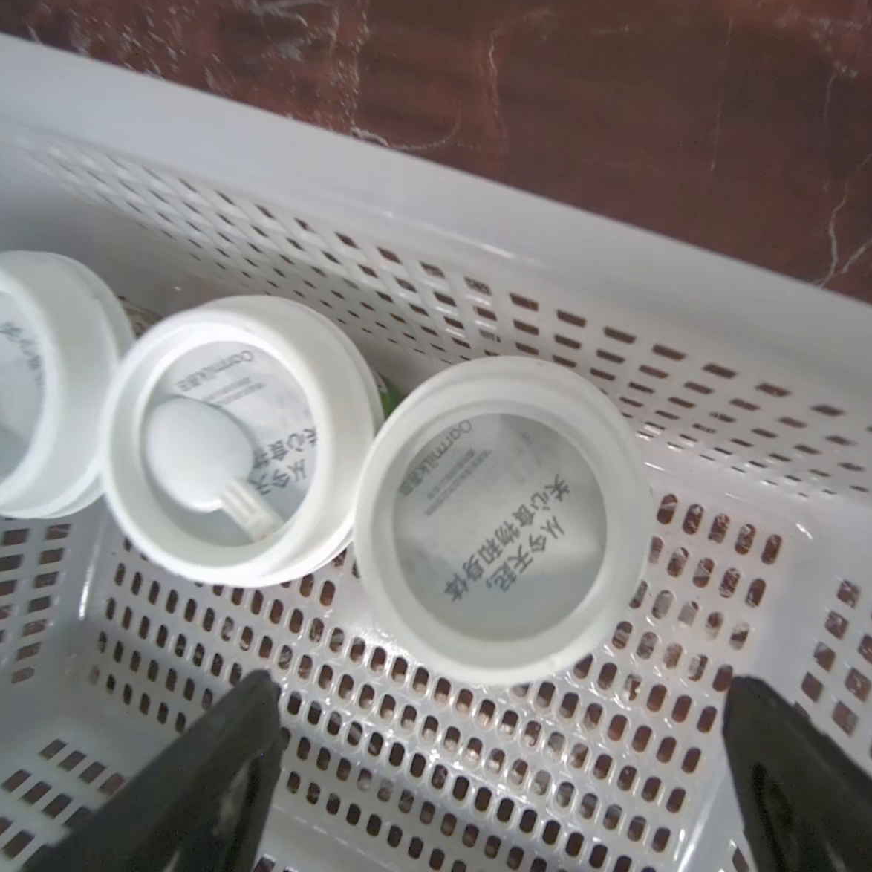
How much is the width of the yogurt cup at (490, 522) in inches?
The physical width of the yogurt cup at (490, 522) comes out to 2.6 inches.

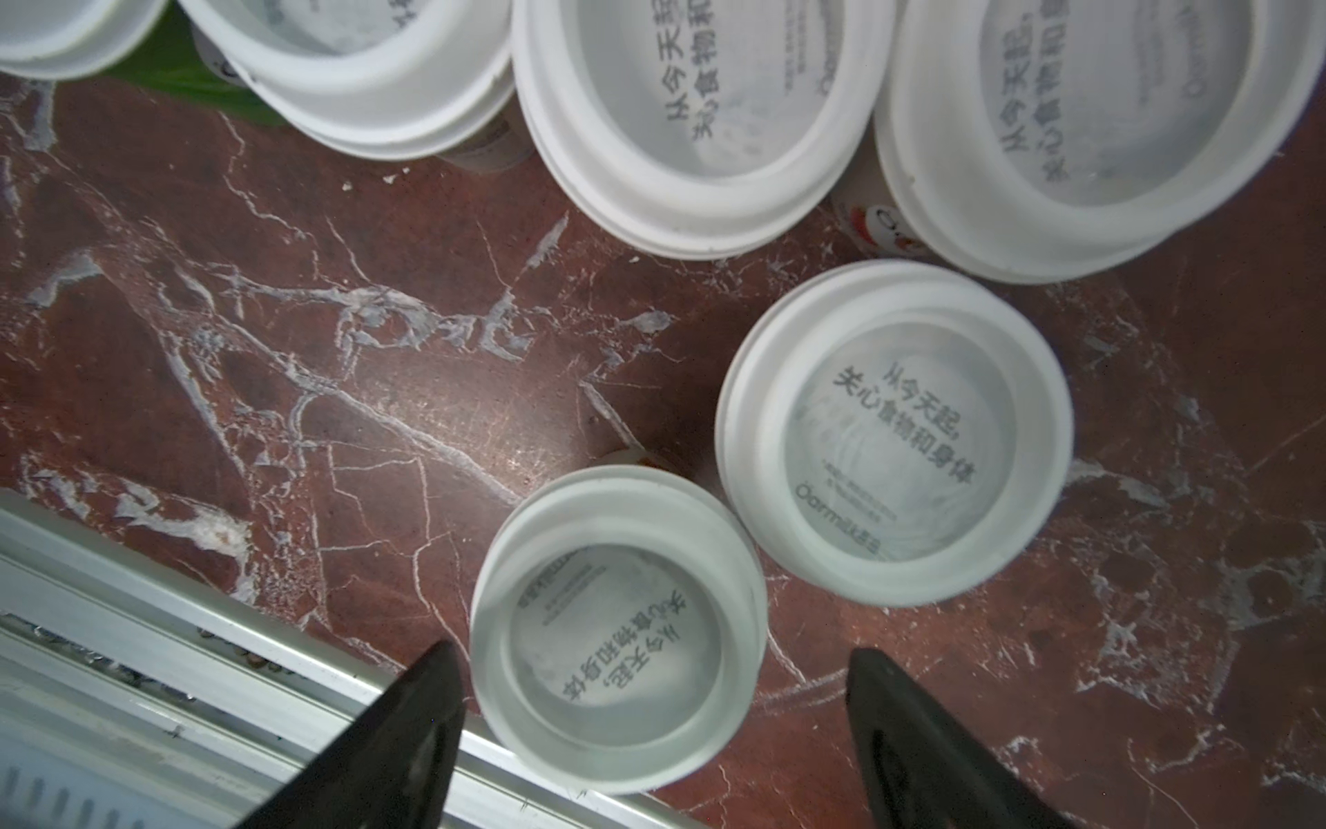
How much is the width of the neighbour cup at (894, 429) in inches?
The physical width of the neighbour cup at (894, 429) comes out to 2.8 inches.

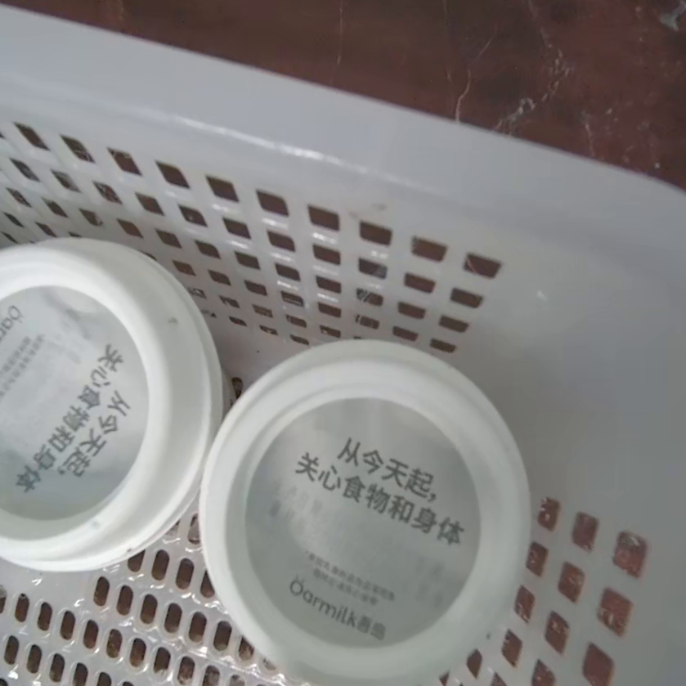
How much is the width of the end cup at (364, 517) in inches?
The physical width of the end cup at (364, 517) comes out to 2.7 inches.

